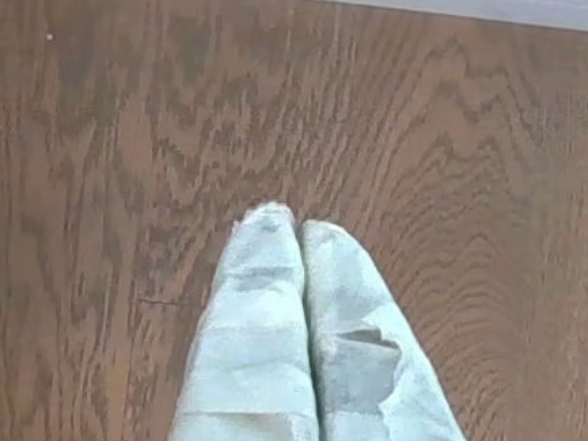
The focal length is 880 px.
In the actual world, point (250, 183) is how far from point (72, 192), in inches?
4.8 inches
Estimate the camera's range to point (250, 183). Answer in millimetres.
611 millimetres
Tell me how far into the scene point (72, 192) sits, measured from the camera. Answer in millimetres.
599 millimetres
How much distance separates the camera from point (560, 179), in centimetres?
63.5 centimetres
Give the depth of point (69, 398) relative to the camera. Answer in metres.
0.582 metres
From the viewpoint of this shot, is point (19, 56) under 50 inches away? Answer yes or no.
Yes
